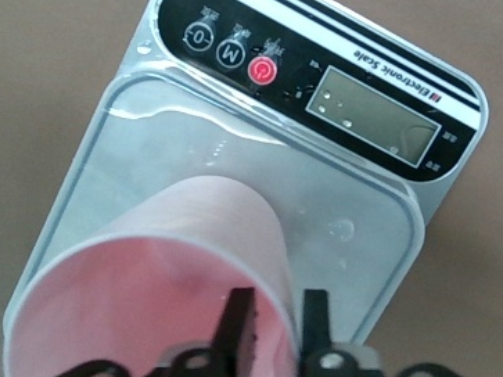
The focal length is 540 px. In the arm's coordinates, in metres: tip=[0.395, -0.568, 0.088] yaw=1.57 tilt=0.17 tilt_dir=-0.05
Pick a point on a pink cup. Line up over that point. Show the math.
Pink cup: pixel (143, 287)
Spot straight below the gripper: (285, 252)
Gap right in the picture ≈ -0.057 m
Gap up in the picture ≈ -0.015 m
Picture right, in the arm's axes = (cos(yaw), sin(yaw)) = (cos(1.57), sin(1.57)) = (0.001, 1.000)
Picture up, in the arm's axes = (-sin(yaw), cos(yaw)) = (-1.000, 0.001)
Move = gap right × picture right + gap up × picture up = -0.057 × (0.001, 1.000) + (-0.015) × (-1.000, 0.001) = (0.015, -0.057) m
Goal = tip + move = (0.395, -0.568) + (0.015, -0.057) = (0.410, -0.625) m
Distance to move = √(0.015² + (-0.057)²) = 0.059 m
Lined up already (within 0.02 m)? 0.059 ≥ 0.02, so no
